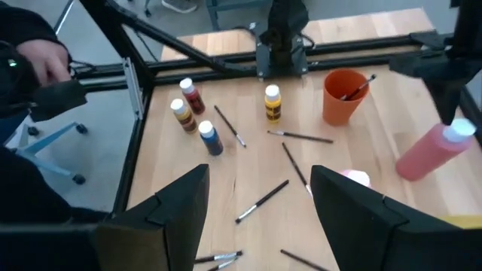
- the pink paint bottle vs the cup at pixel (343, 80) gripper proximity: pink paint bottle
